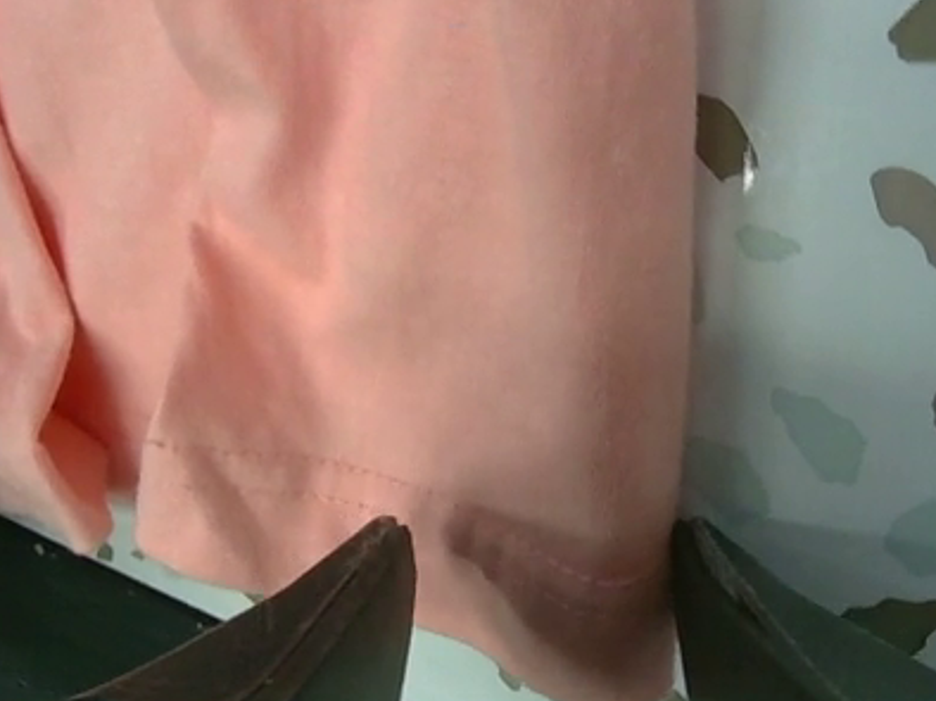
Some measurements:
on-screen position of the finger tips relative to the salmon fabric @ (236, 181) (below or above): Below.
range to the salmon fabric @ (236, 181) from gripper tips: 73 millimetres.
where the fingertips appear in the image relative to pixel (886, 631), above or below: Above.
